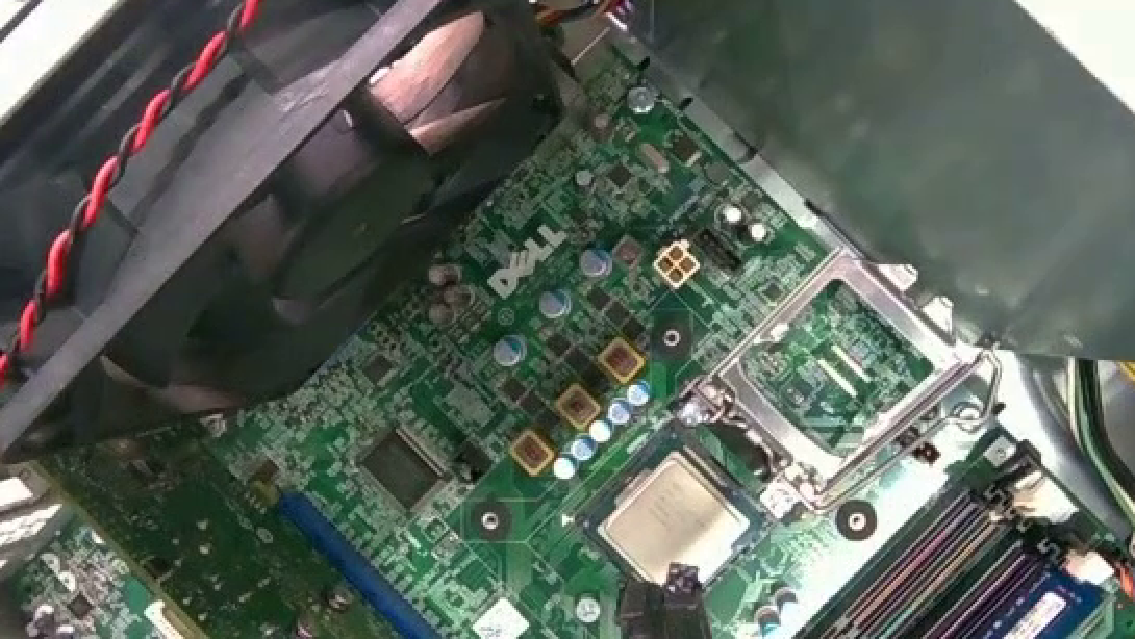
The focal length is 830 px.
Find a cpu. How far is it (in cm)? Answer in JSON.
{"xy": [673, 519], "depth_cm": 23.5}
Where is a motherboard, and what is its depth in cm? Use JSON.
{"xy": [282, 496], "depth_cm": 23.7}
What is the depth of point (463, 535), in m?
0.243
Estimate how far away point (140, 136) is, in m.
0.096
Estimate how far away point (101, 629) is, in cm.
24.4
